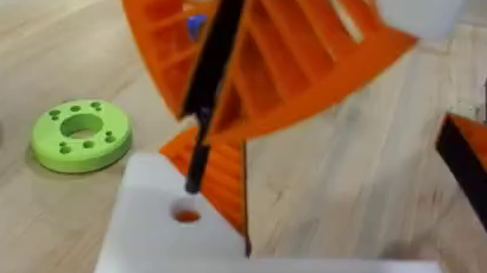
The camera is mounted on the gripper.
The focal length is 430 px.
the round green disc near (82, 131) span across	3.4 inches.
